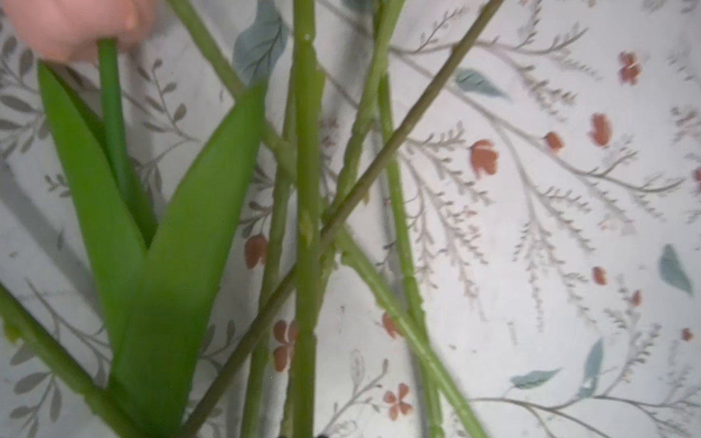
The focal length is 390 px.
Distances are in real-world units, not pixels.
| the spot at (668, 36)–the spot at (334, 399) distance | 0.251 metres |
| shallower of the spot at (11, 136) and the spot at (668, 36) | the spot at (11, 136) |
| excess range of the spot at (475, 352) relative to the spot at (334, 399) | 0.029 metres |
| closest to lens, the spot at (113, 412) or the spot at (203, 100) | the spot at (113, 412) |
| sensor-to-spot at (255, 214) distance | 0.122 metres |
